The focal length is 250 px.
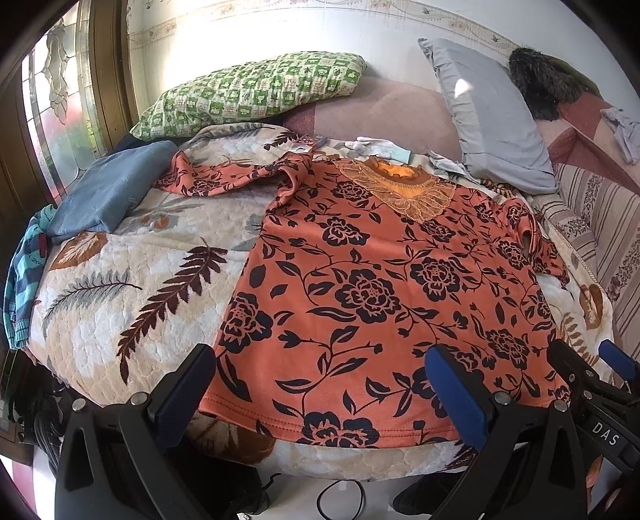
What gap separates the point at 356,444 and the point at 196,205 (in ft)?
1.41

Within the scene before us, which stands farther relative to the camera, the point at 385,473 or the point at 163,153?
the point at 163,153

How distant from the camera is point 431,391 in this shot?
194 mm

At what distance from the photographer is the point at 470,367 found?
20.3 centimetres

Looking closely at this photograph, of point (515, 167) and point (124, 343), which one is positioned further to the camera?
point (515, 167)

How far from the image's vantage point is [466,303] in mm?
283

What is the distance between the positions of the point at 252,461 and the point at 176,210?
1.325 feet

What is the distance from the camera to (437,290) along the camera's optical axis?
291 millimetres

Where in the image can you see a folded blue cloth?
(108, 189)

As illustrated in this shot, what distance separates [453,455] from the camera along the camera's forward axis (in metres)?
0.18

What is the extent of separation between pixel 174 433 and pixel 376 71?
1.06m

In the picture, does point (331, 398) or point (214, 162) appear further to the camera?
point (214, 162)

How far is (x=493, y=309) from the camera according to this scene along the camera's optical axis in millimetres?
278

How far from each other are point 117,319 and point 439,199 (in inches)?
23.43

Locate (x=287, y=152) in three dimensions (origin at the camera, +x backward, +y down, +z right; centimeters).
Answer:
(-53.7, -29.6, -7.6)

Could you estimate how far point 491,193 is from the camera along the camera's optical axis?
0.51 metres

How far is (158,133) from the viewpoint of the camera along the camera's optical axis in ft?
1.55

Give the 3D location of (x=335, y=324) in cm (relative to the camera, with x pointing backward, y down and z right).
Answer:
(-25.1, 5.1, 1.7)
